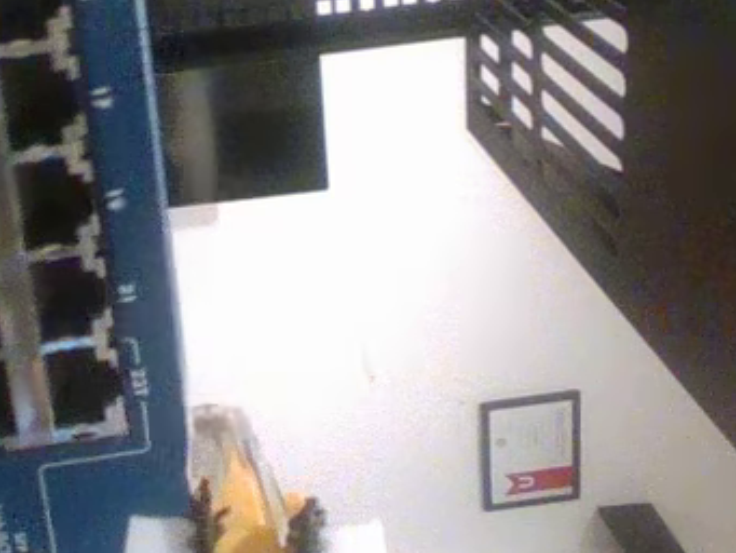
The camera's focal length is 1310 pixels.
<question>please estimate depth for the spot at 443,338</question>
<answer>The z-distance from the camera to the spot at 443,338 is 5.02m.</answer>
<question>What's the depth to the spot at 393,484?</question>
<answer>The spot at 393,484 has a depth from the camera of 5.39m.</answer>
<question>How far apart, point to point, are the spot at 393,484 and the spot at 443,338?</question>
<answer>The direct distance between the spot at 393,484 and the spot at 443,338 works out to 0.74m.</answer>
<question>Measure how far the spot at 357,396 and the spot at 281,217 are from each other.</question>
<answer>The vector from the spot at 357,396 to the spot at 281,217 has a length of 0.94m.</answer>
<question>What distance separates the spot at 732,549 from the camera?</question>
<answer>The distance between the lens and the spot at 732,549 is 5.79m.</answer>
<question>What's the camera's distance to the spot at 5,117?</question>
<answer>Looking through the camera, the spot at 5,117 is about 0.17m away.</answer>
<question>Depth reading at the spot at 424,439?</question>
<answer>The spot at 424,439 sits 5.28m from the camera.</answer>
